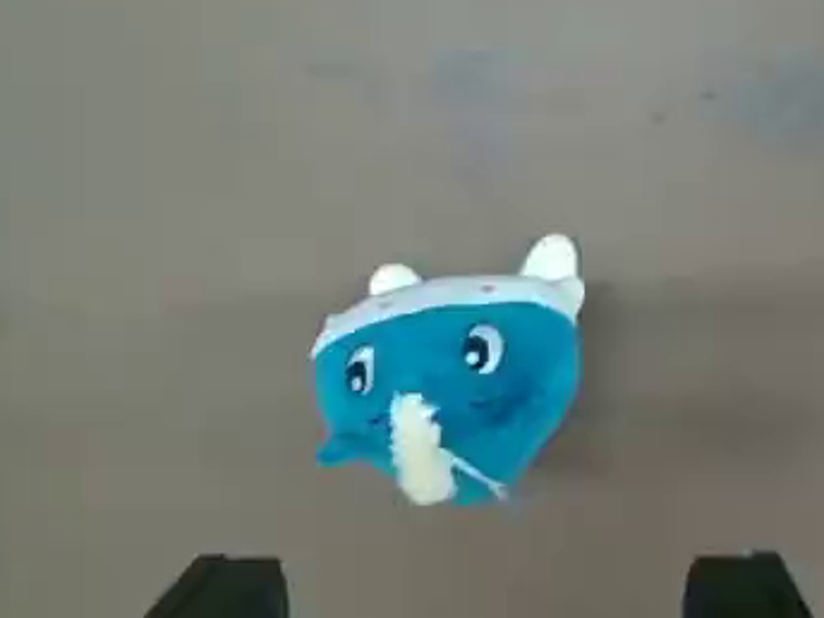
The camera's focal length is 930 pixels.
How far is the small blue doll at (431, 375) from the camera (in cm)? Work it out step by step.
Actual span ≈ 13.3 cm
Opposite edges: (316, 384), (579, 364)
Span in pixels = √((579 − 316)² + (384 − 364)²) = 264 px
Distance = focal length × actual span ÷ span in pixels = 930 × 13.3 ÷ 264 = 46.9 cm
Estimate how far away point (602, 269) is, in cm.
61.2
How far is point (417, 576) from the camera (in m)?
0.647
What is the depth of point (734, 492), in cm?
63.6
